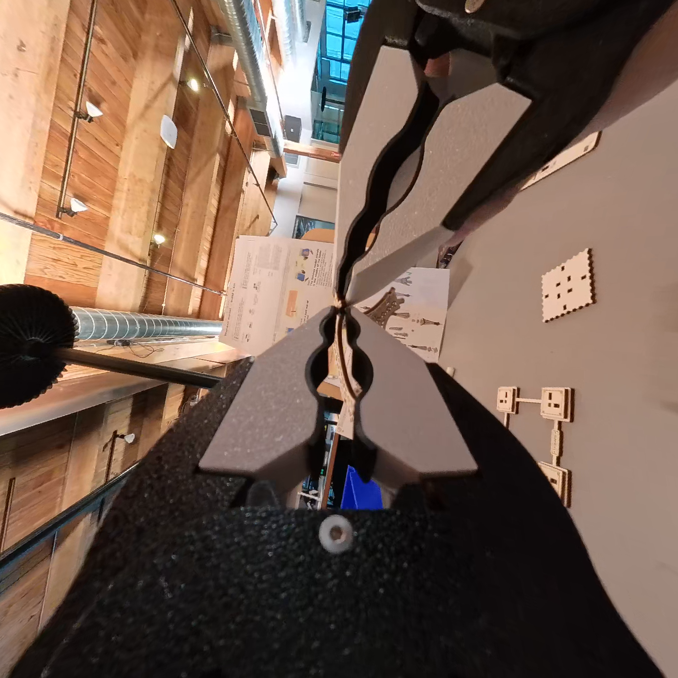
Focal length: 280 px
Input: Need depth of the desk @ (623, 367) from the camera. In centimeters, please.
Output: ~18.0 cm
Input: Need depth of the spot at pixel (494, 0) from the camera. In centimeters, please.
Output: ~8.2 cm
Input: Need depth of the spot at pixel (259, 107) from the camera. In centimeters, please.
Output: ~466.3 cm
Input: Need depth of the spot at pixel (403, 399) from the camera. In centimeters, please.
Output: ~8.2 cm
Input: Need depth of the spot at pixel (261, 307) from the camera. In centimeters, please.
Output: ~68.8 cm
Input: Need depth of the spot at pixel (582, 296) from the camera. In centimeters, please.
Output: ~21.7 cm
